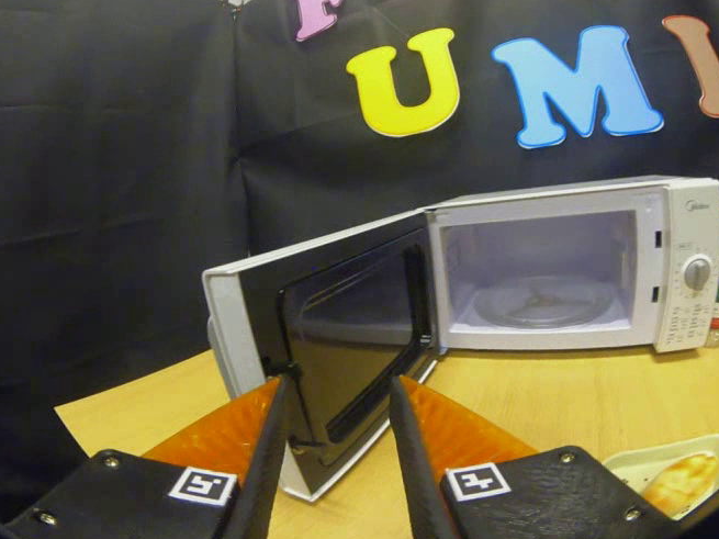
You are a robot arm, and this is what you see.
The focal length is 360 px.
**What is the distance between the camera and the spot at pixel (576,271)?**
About 57.6 cm.

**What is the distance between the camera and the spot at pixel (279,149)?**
About 97.9 cm.

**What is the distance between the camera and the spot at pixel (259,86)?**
About 96.6 cm.

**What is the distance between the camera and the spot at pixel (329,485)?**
About 24.8 cm.

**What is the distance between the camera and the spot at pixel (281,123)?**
About 95.7 cm.

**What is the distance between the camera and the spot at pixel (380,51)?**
About 76.5 cm.

